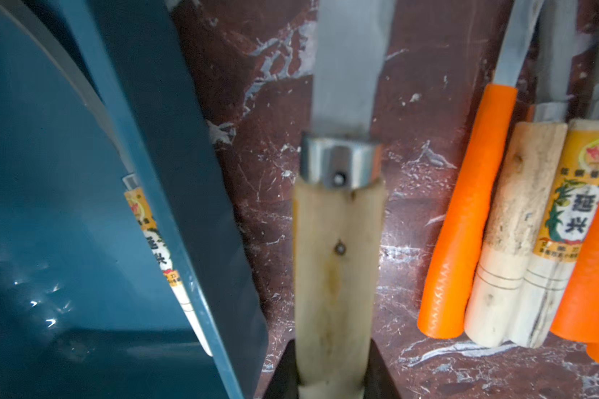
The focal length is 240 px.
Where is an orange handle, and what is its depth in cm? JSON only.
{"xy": [459, 244], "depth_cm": 14.2}
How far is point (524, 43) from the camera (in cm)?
11.2
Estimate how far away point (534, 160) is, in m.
0.12
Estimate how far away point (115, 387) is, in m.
0.21
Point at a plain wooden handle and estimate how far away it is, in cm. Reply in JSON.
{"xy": [536, 145], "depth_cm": 11.7}
